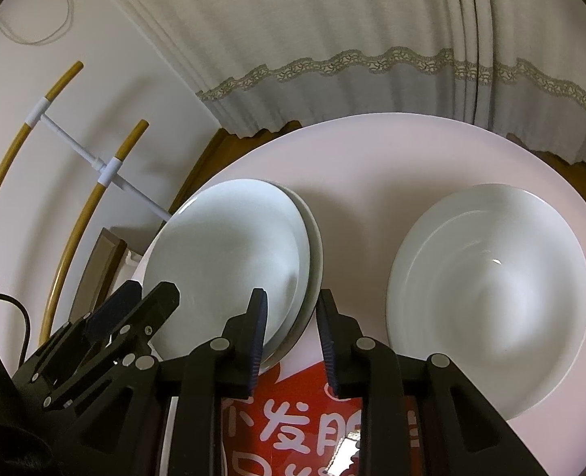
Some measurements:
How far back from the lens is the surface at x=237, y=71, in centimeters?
100.2 centimetres.

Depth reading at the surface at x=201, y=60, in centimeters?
96.3 centimetres.

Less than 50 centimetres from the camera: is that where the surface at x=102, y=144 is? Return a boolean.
False

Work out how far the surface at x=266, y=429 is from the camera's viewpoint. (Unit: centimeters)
14.7 centimetres.

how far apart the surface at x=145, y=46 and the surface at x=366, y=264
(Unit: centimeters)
165.7 centimetres.

